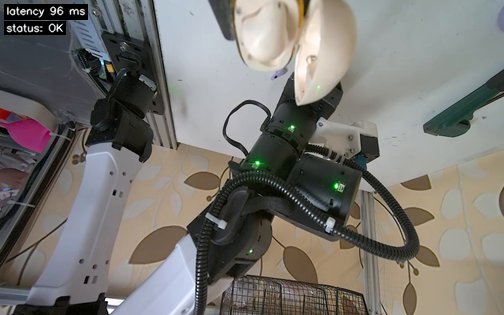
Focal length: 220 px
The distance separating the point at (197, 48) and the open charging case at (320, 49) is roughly 0.323 meters.
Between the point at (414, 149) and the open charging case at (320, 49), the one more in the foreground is the open charging case at (320, 49).
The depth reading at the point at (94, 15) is 0.317 meters.
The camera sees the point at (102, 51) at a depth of 0.384 meters.
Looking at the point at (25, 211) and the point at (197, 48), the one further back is the point at (25, 211).
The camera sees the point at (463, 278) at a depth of 0.481 meters.
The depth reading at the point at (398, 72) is 0.308 meters.
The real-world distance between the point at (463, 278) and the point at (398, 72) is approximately 0.505 meters.
